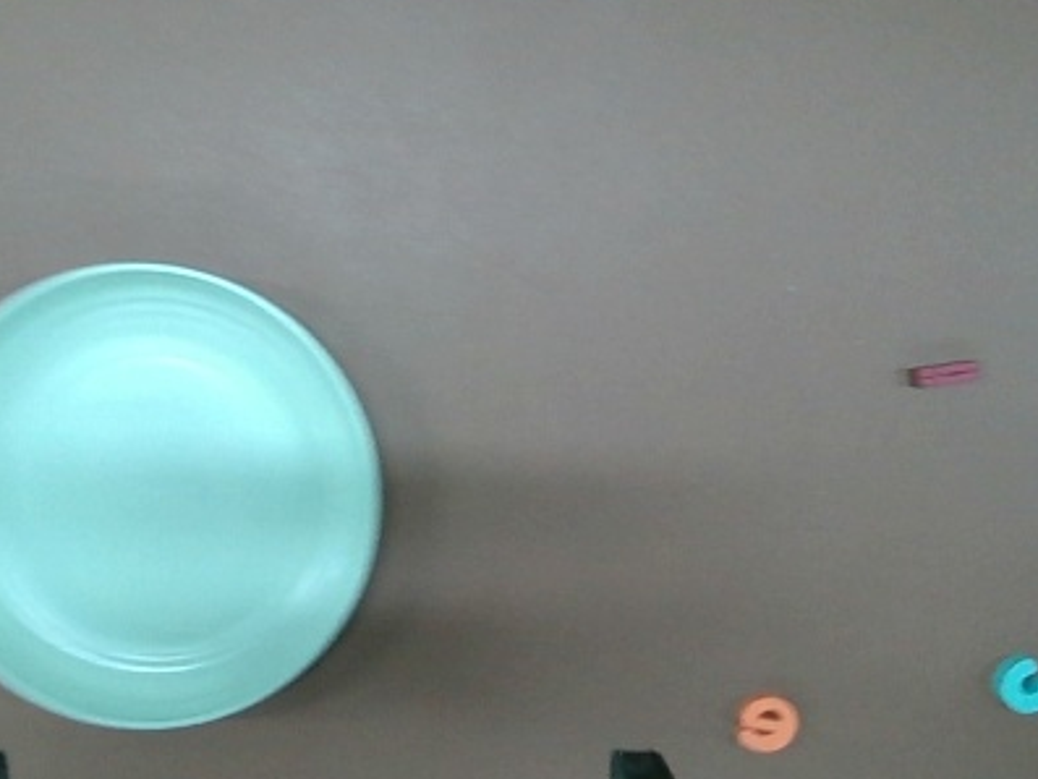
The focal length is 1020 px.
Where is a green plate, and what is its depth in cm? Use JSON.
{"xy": [139, 495], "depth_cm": 44.0}
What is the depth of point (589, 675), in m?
0.45
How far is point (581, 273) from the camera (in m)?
0.44
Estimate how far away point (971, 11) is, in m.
0.43
